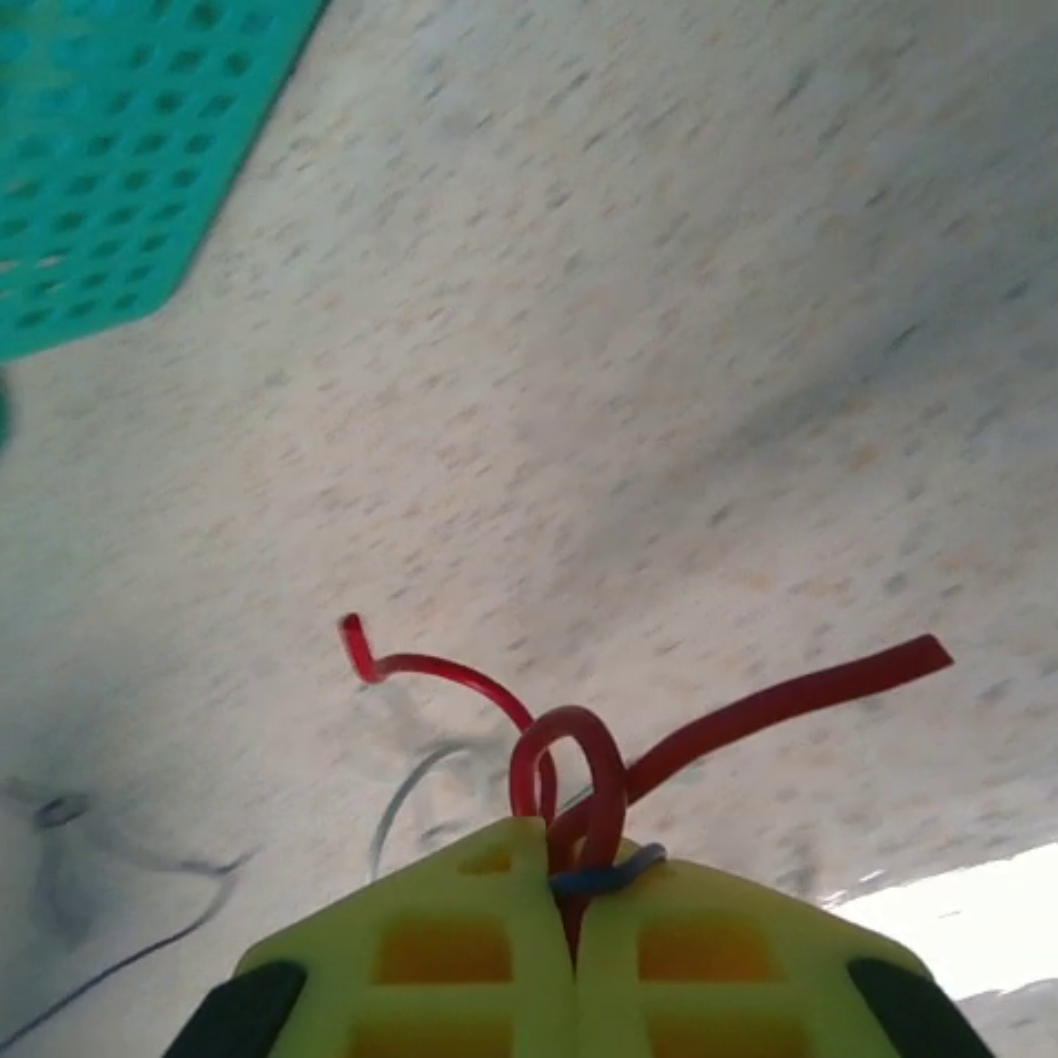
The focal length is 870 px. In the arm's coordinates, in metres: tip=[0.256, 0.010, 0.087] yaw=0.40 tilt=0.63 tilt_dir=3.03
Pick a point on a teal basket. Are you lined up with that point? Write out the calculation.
Teal basket: at (54, 145)
Going straight down, the gripper lands at: (814, 662)
Gap right in the picture: about -0.135 m
Gap up in the picture: about 0.099 m
Picture right, in the arm's axes = (cos(yaw), sin(yaw)) = (cos(0.40), sin(0.40)) = (0.921, 0.389)
Picture up, in the arm's axes = (-sin(yaw), cos(yaw)) = (-0.389, 0.921)
Move = gap right * picture right + gap up * picture up = -0.135 * (0.921, 0.389) + 0.099 * (-0.389, 0.921) = (-0.163, 0.039) m
Goal = tip + move = (0.256, 0.010) + (-0.163, 0.039) = (0.093, 0.049) m
Distance to move = sqrt((-0.163)^2 + 0.039^2) = 0.168 m
Lined up (within 0.02 m)? 0.168 >= 0.02, so no
